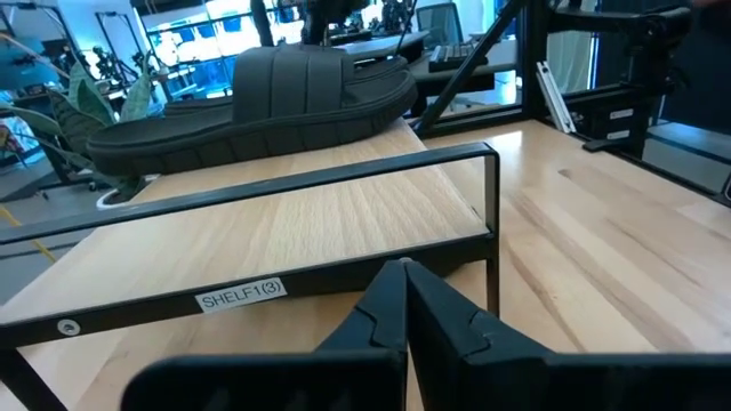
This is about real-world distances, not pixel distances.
Operator: Distance from pixel (126,345) to pixel (18,70)?
Robot: 444.0 cm or so.
Operator: Ranking pixel (18,70) and pixel (627,187) by distance from the camera, which comes out farther?
Robot: Pixel (18,70) sits farther back.
Operator: Give me the range from the camera to pixel (693,129).
Robot: About 285.1 cm from the camera.
Operator: Give me the depth of pixel (126,345).
Robot: Roughly 34.3 cm.
Operator: Need depth of pixel (390,300) from the camera.
Robot: 7.8 cm, roughly.
Operator: Give the depth of pixel (524,223) relative to the camera.
Robot: 41.9 cm, roughly.
